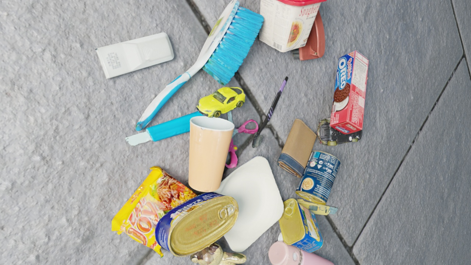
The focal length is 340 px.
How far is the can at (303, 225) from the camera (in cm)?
76.3
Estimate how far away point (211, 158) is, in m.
0.567
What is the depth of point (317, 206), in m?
0.848
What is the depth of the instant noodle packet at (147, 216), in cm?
57.8
